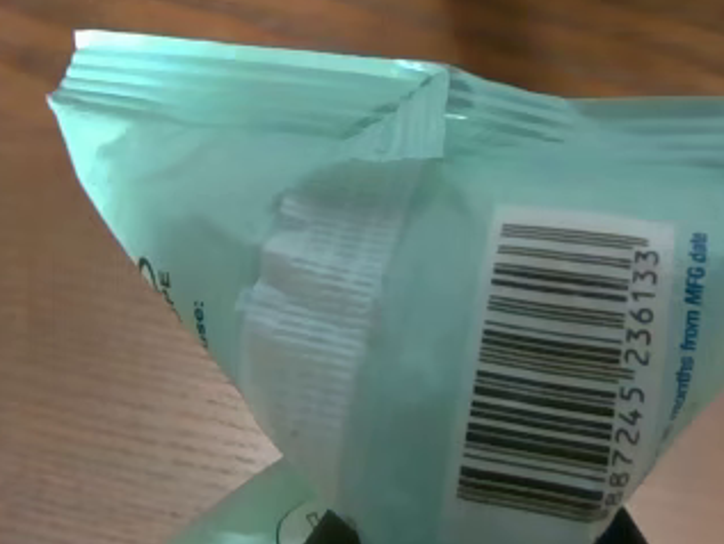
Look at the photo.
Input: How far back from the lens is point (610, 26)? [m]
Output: roughly 0.188 m
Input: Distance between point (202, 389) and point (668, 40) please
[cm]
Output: roughly 16.2 cm
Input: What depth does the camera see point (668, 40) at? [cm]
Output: roughly 18.6 cm
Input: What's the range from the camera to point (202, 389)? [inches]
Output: roughly 8.7 in
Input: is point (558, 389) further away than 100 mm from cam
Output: no
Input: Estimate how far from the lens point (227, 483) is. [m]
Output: roughly 0.226 m
